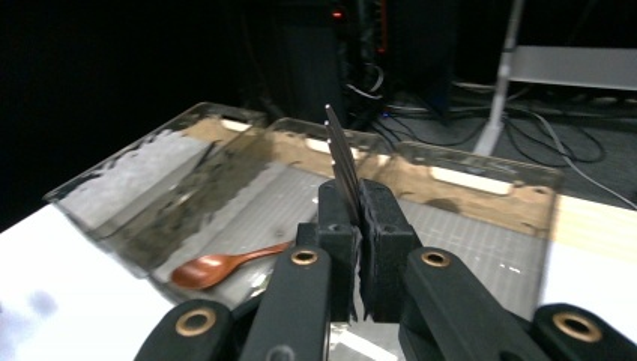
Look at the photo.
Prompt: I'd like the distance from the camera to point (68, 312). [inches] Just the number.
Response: 14.2

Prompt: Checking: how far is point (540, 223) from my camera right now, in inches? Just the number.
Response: 12.8

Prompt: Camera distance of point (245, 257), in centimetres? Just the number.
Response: 35.6

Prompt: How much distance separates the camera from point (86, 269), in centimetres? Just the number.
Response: 40.5

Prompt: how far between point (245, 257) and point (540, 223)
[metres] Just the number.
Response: 0.306

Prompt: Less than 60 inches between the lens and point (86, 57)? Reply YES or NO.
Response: YES.

